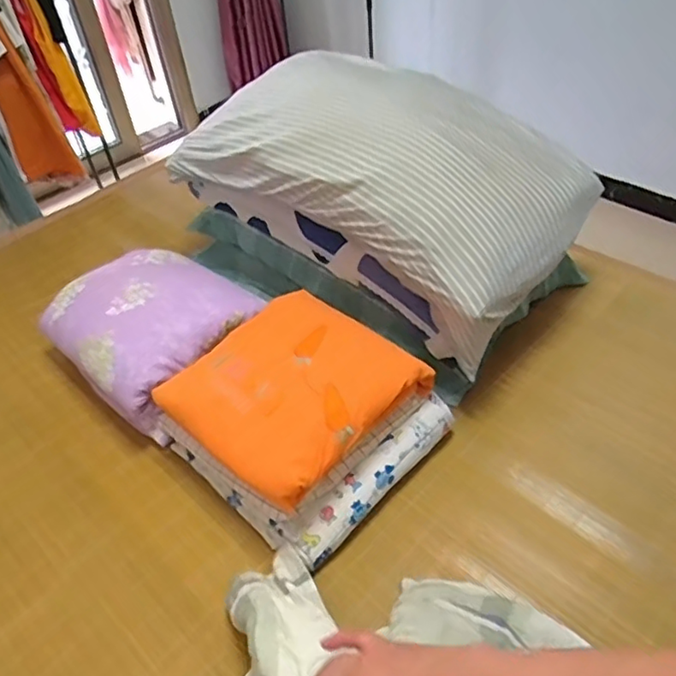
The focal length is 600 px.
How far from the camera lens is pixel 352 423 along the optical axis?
845 mm

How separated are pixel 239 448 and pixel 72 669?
35.0 centimetres

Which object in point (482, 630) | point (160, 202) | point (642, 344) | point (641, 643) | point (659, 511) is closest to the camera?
point (482, 630)

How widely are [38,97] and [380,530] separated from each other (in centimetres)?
165.7

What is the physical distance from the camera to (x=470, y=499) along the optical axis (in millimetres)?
920

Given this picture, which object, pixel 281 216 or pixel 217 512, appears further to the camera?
pixel 281 216

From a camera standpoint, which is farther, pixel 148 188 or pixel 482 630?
pixel 148 188

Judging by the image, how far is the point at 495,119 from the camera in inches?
40.92

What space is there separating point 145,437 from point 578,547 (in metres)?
0.711

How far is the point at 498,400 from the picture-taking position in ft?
3.464

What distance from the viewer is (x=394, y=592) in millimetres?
843

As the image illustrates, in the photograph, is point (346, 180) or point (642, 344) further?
point (642, 344)

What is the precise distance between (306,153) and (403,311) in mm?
311

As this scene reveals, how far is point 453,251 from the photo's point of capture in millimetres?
928

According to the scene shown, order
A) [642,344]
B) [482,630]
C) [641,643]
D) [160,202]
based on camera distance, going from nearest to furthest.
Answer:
[482,630], [641,643], [642,344], [160,202]

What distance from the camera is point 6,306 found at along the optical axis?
1347 mm

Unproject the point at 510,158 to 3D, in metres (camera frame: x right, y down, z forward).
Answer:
(0.286, -0.298, 1.001)

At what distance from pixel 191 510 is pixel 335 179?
0.572 meters

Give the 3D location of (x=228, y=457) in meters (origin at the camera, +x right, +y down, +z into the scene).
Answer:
(-0.151, 0.163, 0.825)

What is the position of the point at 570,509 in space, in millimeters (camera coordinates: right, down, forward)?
(348, 257, 901)

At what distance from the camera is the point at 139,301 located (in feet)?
3.497

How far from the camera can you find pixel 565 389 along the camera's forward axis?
1065 mm

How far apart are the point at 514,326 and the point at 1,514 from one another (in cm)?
94.9
